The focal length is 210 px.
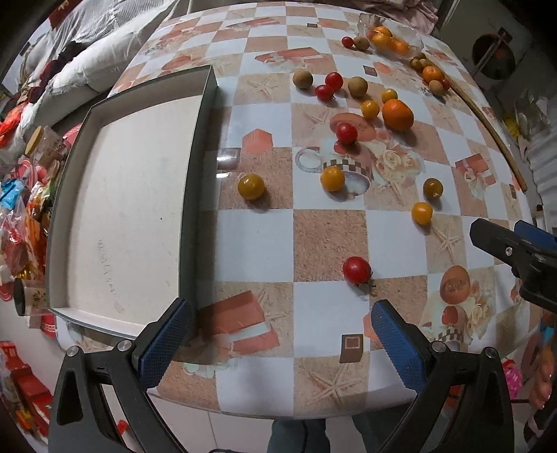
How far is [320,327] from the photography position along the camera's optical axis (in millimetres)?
163

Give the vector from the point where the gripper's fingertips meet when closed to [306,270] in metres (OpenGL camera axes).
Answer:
(0.021, 0.008, -0.044)

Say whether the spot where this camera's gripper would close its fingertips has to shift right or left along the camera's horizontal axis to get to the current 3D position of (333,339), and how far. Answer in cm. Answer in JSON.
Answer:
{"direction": "right", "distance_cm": 4.4}

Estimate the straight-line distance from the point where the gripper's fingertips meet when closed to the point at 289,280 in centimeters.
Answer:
4.3

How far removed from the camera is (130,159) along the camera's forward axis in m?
0.191

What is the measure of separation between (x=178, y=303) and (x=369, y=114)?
9.57 inches

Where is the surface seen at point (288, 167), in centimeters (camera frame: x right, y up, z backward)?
(0.7, 6.6, -19.1)

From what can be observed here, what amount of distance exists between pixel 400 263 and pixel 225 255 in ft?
0.511

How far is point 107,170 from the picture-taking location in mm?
190

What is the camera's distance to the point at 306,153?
194mm

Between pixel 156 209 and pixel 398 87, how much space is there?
34.5 centimetres

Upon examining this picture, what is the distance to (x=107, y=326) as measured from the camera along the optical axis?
0.499ft

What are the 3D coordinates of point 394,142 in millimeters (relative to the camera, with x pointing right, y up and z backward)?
(126, 106, -197)

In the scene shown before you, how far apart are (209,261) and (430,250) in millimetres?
209

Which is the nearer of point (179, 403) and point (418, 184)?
point (179, 403)

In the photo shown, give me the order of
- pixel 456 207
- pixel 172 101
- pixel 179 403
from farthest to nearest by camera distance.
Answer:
pixel 172 101 > pixel 456 207 > pixel 179 403

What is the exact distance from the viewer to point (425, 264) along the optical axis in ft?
0.567

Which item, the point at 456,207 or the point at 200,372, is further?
the point at 456,207

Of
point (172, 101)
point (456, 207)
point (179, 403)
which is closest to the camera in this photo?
point (179, 403)

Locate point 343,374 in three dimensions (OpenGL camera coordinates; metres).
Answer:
(0.053, -0.116, -0.151)

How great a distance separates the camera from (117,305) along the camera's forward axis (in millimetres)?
161

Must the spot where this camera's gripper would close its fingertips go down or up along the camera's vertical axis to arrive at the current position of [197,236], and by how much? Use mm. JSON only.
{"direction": "up", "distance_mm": 37}

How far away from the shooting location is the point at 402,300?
6.56 inches

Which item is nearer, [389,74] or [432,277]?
[432,277]

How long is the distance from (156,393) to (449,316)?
307 millimetres

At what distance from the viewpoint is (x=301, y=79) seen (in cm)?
19.4

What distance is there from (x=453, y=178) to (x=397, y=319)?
21.7 cm
